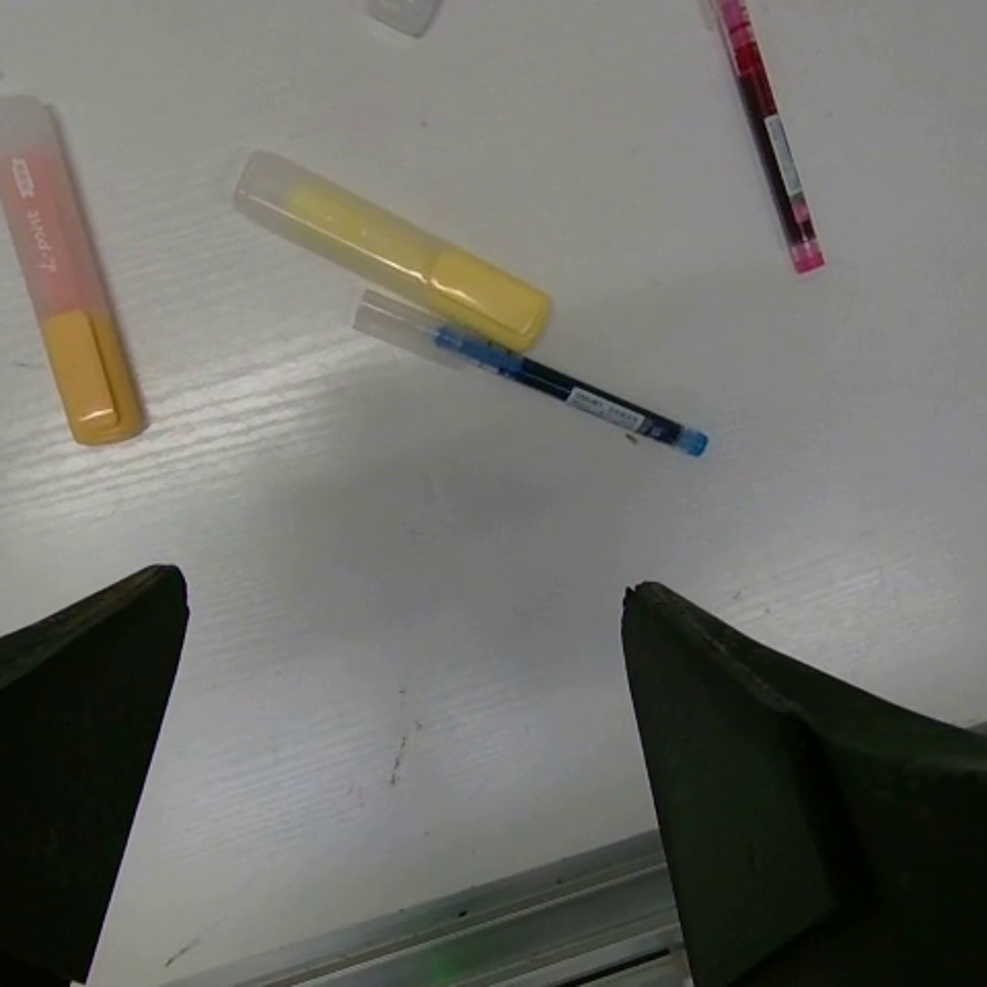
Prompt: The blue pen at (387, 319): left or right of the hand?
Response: left

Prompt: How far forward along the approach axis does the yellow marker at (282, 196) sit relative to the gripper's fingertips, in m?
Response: approx. 0.177 m

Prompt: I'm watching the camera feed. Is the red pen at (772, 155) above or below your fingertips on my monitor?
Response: above

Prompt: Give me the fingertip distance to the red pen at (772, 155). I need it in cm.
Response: approx. 24.8 cm

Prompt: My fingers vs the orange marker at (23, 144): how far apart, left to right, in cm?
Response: 13.5 cm to the left

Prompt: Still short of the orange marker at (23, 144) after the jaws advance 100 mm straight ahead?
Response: yep

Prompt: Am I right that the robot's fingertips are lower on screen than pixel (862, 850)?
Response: nope

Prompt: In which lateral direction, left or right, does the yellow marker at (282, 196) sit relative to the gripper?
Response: left

